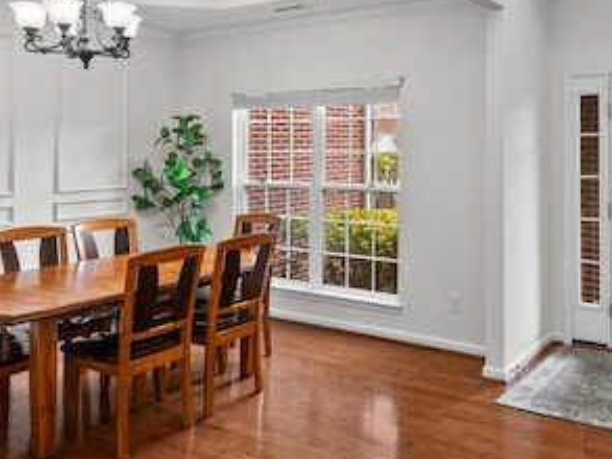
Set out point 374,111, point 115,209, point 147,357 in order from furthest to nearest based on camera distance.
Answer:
point 115,209, point 374,111, point 147,357

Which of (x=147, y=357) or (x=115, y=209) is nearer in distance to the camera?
(x=147, y=357)

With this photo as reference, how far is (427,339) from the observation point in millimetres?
4652

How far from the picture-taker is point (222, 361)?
14.6 feet

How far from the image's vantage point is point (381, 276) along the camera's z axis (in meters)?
5.01

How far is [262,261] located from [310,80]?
1.92 m

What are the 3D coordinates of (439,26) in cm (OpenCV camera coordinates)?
(98, -149, 430)

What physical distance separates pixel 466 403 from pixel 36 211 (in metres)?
3.62

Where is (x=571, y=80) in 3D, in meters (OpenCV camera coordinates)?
(1.92, -1.07, 4.14)

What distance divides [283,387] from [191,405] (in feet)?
2.14

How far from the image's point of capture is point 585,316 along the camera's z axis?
4314mm

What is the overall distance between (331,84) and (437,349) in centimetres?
223

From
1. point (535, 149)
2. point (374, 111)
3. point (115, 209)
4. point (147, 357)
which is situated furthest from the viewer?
point (115, 209)

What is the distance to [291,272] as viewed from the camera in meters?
5.58

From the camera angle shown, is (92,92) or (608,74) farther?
(92,92)

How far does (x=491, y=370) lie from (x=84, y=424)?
2.32 meters

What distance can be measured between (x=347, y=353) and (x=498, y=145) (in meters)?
1.88

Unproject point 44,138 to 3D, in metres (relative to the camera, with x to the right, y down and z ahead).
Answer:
(-2.00, -0.74, 5.23)

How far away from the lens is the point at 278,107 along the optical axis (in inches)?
212

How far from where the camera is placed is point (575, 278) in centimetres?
432

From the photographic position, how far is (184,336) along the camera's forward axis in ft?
11.8

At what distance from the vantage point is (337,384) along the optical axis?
3986mm

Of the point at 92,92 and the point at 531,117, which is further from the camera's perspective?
the point at 92,92
